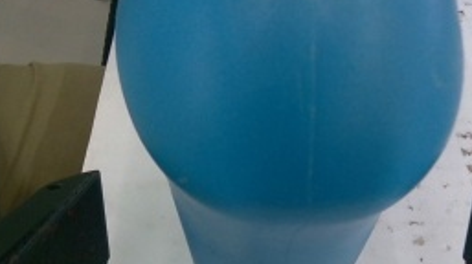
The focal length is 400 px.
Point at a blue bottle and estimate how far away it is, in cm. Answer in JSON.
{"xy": [289, 57], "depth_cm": 4.3}
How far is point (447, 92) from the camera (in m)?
0.050
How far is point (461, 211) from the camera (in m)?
0.218
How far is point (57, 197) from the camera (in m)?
0.080
